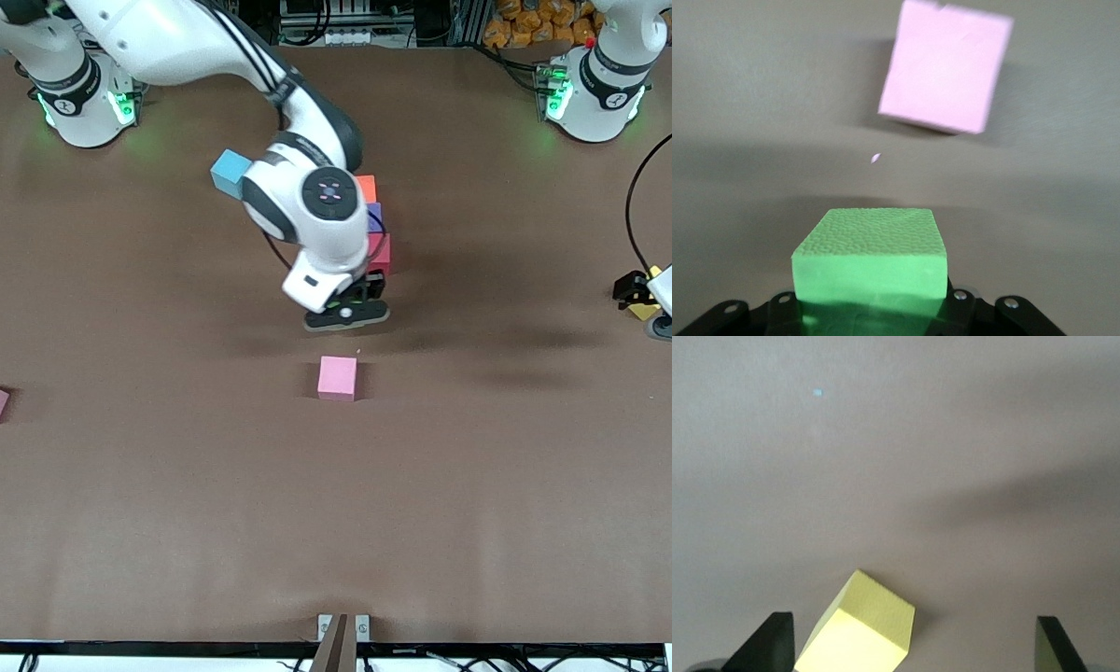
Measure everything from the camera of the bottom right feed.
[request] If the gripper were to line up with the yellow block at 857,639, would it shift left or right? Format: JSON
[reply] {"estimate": "left"}
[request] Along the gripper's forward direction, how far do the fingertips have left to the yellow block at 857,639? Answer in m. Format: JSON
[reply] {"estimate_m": 0.120}
